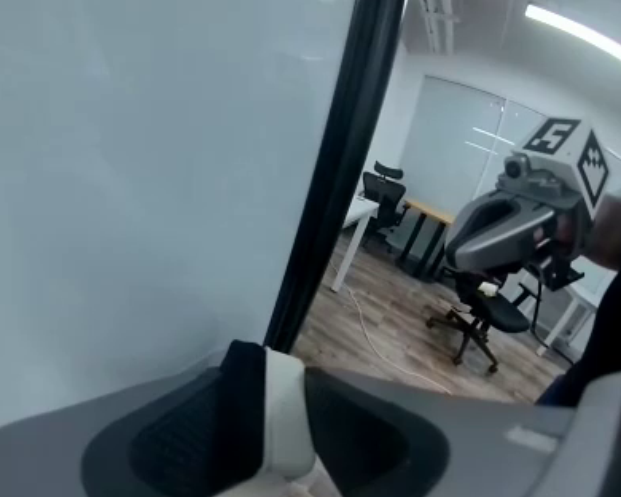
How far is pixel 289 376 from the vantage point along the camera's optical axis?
0.335 ft

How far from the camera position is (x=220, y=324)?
0.105 m

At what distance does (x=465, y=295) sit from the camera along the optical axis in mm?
1947

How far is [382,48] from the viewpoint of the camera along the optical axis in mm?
105

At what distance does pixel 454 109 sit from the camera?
2.751 meters

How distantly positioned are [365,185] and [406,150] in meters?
0.945

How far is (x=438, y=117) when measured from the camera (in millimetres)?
2892

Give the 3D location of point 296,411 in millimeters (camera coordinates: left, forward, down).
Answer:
(3, 97, 73)

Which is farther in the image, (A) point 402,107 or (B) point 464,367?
(A) point 402,107

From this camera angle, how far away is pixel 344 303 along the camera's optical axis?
6.369 feet

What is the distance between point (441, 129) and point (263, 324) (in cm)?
364.6

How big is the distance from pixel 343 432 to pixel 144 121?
0.112m

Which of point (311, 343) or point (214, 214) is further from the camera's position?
point (311, 343)

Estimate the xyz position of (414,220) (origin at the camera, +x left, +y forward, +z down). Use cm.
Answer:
(-139.5, 319.7, -36.7)

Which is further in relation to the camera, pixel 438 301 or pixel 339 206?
pixel 438 301

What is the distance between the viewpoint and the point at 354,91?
0.110 m

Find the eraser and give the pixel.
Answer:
(282, 421)

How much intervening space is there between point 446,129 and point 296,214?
11.877 ft
